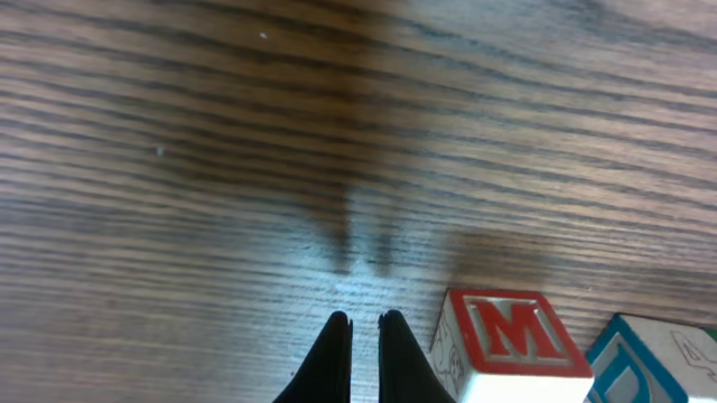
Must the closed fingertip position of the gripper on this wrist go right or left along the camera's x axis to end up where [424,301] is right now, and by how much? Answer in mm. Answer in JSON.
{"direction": "right", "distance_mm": 21}

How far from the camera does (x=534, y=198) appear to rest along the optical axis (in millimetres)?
96

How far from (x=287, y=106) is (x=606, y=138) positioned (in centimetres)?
7.8

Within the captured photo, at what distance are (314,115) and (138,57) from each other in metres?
0.040

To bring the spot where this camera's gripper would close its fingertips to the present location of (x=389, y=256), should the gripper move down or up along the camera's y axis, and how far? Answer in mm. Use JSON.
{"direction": "up", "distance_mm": 18}

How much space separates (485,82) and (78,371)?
0.159 m

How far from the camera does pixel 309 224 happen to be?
3.90 inches

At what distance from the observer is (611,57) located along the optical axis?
0.263 ft

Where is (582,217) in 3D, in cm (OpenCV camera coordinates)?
(6.1, 0.4, 9.9)

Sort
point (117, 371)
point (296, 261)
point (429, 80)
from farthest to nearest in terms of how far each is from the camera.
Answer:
point (117, 371) → point (296, 261) → point (429, 80)

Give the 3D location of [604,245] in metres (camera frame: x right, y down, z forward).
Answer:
(0.070, 0.012, 0.104)

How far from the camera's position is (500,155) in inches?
3.56

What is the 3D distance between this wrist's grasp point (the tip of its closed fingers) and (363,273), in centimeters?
1.8

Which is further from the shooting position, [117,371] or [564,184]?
[117,371]

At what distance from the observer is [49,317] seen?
0.113 meters

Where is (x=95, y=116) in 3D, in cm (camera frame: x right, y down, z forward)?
(-6.2, -2.0, 8.5)

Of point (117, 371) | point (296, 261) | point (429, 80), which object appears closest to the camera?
point (429, 80)

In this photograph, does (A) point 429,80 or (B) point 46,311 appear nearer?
(A) point 429,80

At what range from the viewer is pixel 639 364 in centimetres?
10.6

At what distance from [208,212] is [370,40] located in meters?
0.060

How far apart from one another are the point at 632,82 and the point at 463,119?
0.128 feet

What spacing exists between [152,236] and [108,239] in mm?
13

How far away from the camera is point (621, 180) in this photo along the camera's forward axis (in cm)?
9.4

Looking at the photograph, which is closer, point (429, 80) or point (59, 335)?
point (429, 80)

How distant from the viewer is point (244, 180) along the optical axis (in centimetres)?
9.3

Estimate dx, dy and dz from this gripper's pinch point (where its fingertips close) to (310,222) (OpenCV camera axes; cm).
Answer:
(-1.2, -2.8, 0.4)

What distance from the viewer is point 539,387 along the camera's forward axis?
8.6 centimetres
